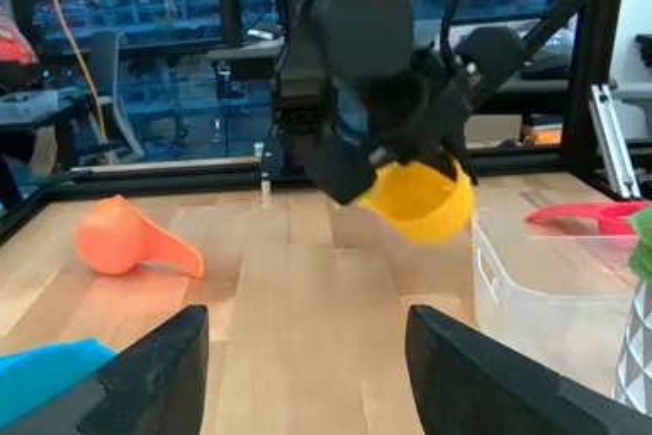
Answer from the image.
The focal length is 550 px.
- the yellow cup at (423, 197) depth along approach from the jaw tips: 14.4 inches
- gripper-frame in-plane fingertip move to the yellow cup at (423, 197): 5.4 inches right / 3.3 inches down
